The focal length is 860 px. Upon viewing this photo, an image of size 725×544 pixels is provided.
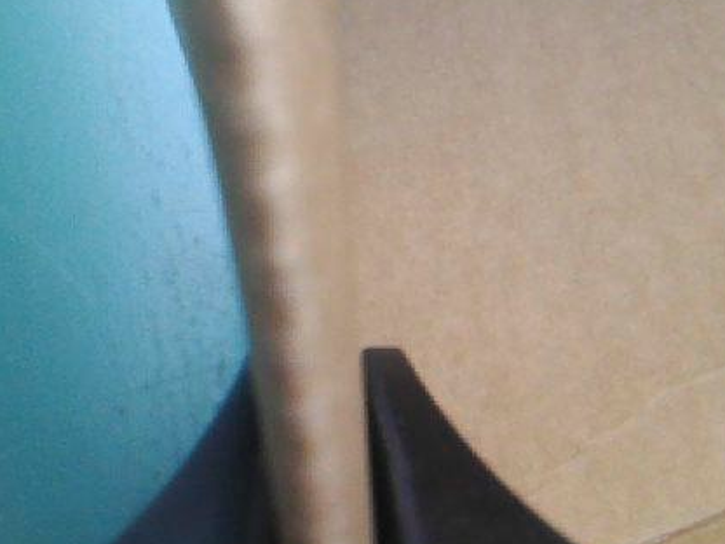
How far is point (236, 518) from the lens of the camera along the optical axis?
7.8 cm

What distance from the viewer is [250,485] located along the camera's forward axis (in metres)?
0.08

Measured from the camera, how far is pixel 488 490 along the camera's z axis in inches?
3.30

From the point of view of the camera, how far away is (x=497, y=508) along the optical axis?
8.1cm

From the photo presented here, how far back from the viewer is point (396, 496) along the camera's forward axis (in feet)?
0.27

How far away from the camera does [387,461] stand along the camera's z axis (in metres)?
0.09

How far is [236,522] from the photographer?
78 mm
